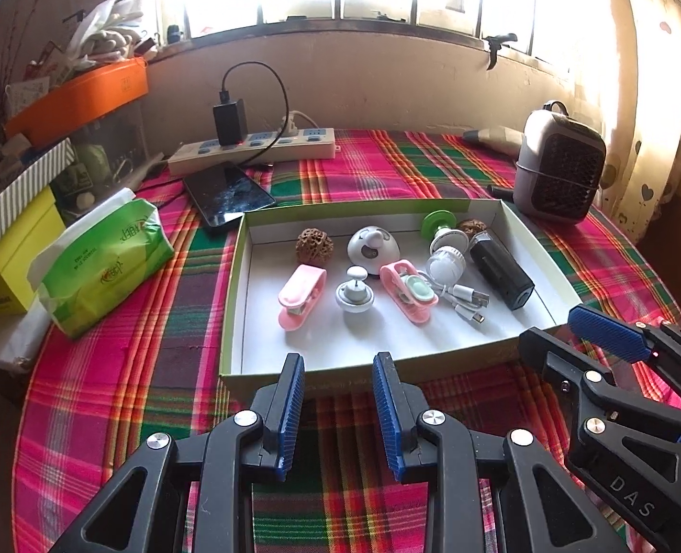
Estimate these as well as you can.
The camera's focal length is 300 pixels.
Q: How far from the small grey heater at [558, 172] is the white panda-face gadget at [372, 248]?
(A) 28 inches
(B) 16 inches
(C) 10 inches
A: (C) 10 inches
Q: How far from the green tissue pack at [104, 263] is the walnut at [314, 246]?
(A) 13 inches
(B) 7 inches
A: (B) 7 inches
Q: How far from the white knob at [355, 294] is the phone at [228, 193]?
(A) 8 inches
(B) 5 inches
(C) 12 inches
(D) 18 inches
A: (A) 8 inches
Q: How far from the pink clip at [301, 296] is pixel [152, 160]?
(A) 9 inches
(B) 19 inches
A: (B) 19 inches
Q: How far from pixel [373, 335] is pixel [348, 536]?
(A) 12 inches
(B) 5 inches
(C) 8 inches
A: (B) 5 inches
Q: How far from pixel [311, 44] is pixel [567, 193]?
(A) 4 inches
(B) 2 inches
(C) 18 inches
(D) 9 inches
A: (C) 18 inches
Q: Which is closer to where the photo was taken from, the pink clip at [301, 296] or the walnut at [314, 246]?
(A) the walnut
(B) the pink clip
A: (B) the pink clip
